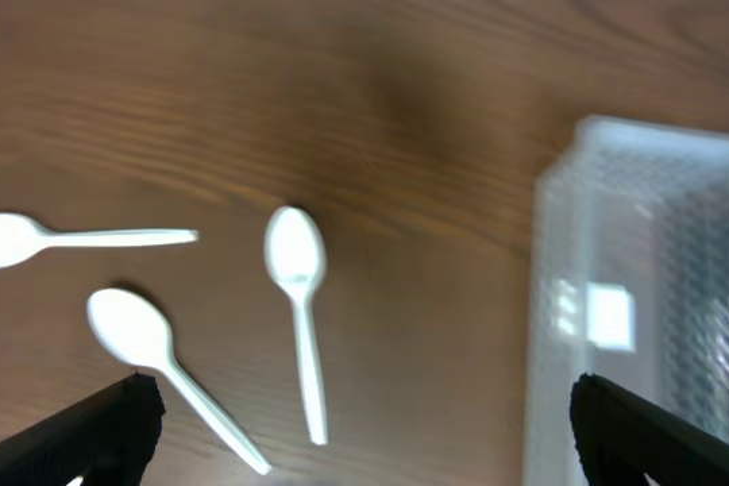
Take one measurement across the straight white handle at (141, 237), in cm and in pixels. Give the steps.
True size ≈ 10.7 cm
Opposite edges: (46, 241), (196, 235)
Size in the image = √((196 - 46)² + (241 - 235)²) = 150 px
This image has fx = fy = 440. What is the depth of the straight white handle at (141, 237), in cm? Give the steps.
Distance from the camera = focal length × true size / size in the image = 440 × 10.7 / 150 = 31.4 cm
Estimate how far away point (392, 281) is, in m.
0.334
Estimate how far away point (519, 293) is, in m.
0.340
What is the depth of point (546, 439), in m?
0.287
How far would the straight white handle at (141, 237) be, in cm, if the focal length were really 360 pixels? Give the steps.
Distance from the camera = focal length × true size / size in the image = 360 × 10.7 / 150 = 25.7 cm
